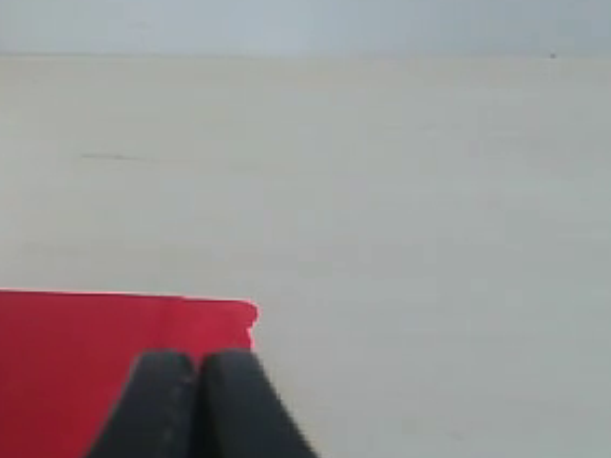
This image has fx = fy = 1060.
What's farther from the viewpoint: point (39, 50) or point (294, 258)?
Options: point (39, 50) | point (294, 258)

point (39, 50)

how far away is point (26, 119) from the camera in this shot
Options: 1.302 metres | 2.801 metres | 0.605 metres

0.605 metres

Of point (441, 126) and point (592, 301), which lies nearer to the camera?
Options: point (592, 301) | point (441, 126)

point (592, 301)

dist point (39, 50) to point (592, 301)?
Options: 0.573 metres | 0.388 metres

0.388 metres

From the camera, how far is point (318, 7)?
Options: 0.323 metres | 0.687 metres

0.687 metres

